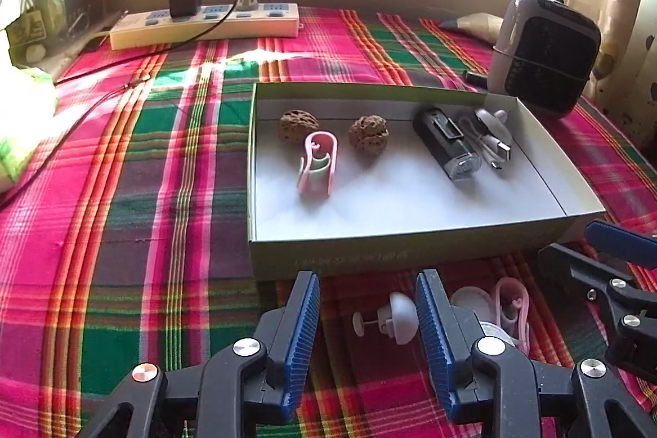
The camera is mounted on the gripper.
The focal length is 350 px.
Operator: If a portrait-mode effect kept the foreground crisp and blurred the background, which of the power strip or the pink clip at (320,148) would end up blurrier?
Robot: the power strip
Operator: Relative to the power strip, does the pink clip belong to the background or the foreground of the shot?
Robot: the foreground
